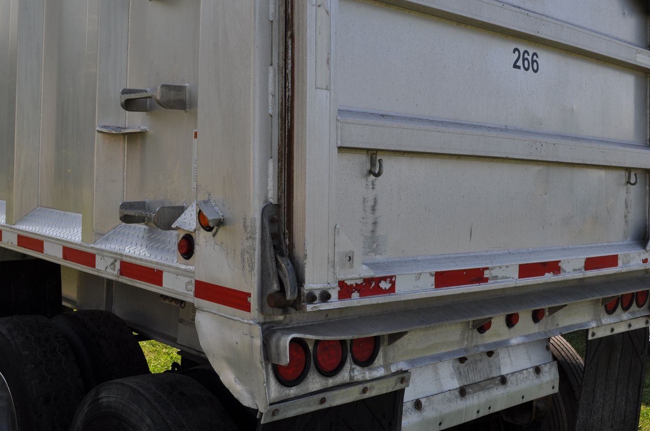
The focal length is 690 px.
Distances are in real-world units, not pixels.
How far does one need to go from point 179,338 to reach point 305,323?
1.06m

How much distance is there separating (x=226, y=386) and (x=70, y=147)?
150 cm

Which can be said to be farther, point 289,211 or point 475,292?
point 475,292

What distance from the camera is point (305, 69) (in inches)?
78.2

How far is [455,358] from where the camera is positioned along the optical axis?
8.62 ft

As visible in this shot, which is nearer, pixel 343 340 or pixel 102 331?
pixel 343 340

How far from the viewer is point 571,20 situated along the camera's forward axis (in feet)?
9.74

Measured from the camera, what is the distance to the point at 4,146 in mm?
3707

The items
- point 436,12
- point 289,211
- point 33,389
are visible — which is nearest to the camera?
point 289,211

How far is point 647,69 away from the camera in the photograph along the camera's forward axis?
10.9 ft

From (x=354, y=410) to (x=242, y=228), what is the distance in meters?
0.75

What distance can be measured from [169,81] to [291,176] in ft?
2.42

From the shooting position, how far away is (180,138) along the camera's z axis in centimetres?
240

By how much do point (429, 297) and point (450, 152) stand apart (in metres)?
0.51

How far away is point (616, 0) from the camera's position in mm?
3192

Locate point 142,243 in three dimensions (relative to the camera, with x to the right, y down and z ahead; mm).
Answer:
(-669, 102, 2576)

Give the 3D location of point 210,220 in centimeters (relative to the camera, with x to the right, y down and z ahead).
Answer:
(-34, 1, 207)

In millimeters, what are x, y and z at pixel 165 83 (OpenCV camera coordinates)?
(-565, -468, 2482)

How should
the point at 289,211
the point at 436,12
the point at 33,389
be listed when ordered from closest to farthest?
the point at 289,211
the point at 436,12
the point at 33,389

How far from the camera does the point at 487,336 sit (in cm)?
271

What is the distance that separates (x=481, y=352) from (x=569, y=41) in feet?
4.47

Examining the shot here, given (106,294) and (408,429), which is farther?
(106,294)

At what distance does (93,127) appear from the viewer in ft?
9.51
